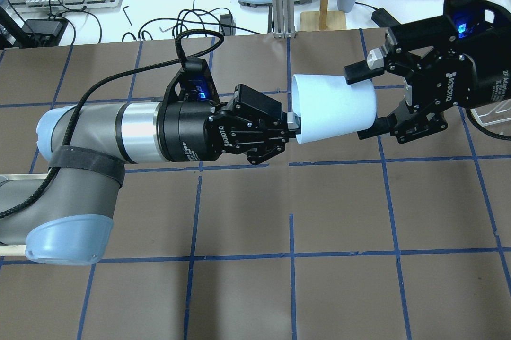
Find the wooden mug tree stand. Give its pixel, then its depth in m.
(324, 19), 1.161 m
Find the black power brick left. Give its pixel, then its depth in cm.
(41, 27), 123.0 cm
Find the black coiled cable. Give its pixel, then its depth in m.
(187, 16), 1.228 m
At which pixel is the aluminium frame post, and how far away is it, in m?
(284, 10), 0.970 m
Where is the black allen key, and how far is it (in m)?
(125, 13), 1.283 m
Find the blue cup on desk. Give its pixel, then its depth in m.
(345, 6), 1.181 m
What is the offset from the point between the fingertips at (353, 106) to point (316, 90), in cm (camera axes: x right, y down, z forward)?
-4.4, -1.2, -2.7
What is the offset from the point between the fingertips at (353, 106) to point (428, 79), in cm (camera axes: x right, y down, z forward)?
6.6, -1.8, -4.6
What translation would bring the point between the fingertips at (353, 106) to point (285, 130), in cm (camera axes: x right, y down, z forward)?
-7.7, 2.5, 1.9
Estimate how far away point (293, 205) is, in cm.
83.4
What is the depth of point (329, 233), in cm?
80.3
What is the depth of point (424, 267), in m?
0.756
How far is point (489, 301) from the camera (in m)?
0.722
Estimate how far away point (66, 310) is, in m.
0.764
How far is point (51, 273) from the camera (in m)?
0.799
